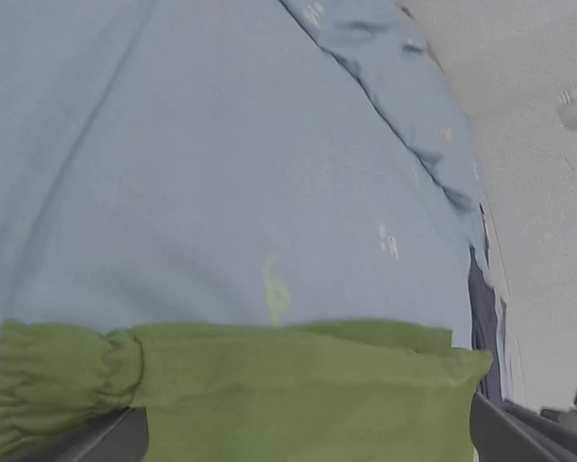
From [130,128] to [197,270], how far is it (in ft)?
0.259

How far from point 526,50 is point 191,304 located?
1.724 m

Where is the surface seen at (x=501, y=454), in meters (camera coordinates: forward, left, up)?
(0.071, -0.054, -0.057)

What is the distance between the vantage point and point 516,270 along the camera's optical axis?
3.047 feet

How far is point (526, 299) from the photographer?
877 mm

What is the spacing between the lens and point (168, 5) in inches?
8.19

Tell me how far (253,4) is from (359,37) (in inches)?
7.27

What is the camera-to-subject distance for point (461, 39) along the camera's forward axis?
138.5 cm

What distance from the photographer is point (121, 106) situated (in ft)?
0.538

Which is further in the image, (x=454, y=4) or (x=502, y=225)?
(x=454, y=4)

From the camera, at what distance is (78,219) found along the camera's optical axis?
13.4 centimetres

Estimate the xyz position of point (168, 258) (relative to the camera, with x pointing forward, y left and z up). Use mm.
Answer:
(164, 57, -13)

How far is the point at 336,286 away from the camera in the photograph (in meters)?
0.274

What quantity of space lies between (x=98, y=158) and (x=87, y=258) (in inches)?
1.82

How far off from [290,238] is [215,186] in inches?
2.72

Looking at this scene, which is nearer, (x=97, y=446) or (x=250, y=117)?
(x=97, y=446)

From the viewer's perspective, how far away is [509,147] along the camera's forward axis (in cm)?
108.6

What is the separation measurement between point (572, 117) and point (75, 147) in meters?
1.385

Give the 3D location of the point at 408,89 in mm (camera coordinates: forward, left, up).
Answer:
(522, -191, 228)

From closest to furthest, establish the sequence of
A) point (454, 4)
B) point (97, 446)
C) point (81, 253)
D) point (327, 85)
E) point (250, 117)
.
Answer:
point (97, 446) < point (81, 253) < point (250, 117) < point (327, 85) < point (454, 4)

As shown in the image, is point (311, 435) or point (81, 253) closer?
point (81, 253)

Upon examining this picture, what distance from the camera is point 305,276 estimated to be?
0.806ft

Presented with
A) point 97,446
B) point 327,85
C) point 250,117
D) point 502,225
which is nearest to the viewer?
point 97,446
